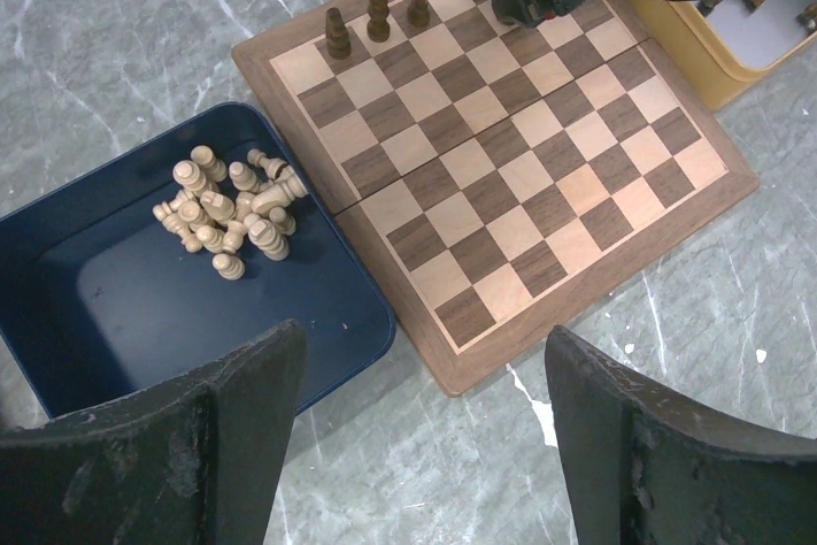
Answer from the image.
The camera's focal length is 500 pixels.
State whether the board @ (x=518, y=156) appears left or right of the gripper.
Right.

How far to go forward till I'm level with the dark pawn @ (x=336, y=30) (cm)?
Approx. 25.2 cm.

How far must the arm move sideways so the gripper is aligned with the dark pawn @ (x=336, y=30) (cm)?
6.9 cm to the left.

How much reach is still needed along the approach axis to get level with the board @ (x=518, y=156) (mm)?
Approx. 209 mm.

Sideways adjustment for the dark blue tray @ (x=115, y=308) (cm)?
21.4 cm to the left.

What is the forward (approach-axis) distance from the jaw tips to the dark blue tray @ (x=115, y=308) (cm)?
Approx. 10.5 cm.

